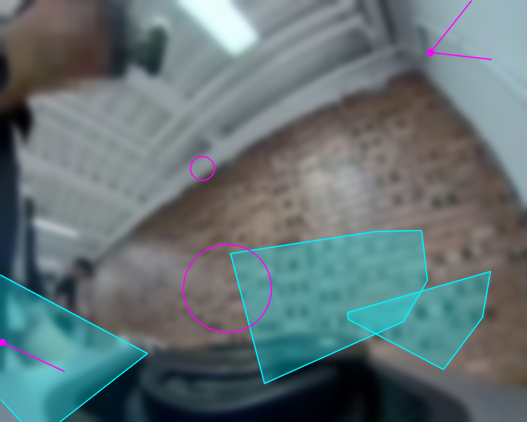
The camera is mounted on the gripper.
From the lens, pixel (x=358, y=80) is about 1.29 meters away.
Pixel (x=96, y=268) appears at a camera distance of 3.35 meters.
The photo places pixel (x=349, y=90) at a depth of 1.29 meters.
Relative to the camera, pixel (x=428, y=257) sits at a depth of 0.67 meters.
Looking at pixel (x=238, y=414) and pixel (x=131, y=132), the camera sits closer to pixel (x=238, y=414).
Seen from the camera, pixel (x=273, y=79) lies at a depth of 1.64 meters.
